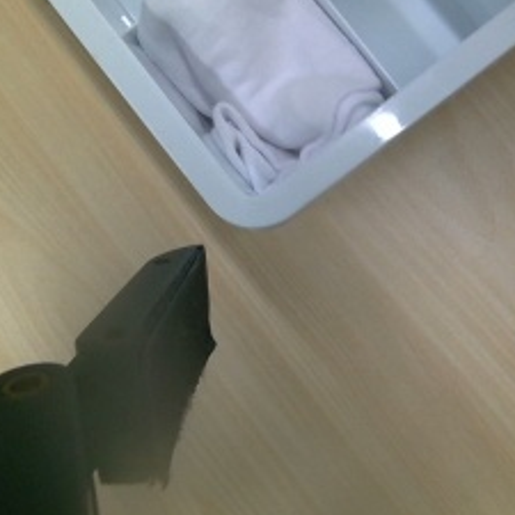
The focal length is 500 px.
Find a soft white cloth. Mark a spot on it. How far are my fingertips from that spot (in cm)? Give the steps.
Where the fingertips would meet: at (361, 275), depth ≈ 11.2 cm
Soft white cloth: at (252, 53), depth ≈ 15.9 cm
Ahead = object depth - fingertip depth = 15.9 - 11.2 = 4.7 cm
Right of the fingertips ≈ -3.1 cm
Down from the fingertips ≈ -6.8 cm
Total distance = sqrt(ahead^2 + right^2 + down^2) = sqrt(4.7^2 + (-3.1)^2 + (-6.8)^2) = 8.8 cm
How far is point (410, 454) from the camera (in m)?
0.215
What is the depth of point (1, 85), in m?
0.218
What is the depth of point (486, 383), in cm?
21.4
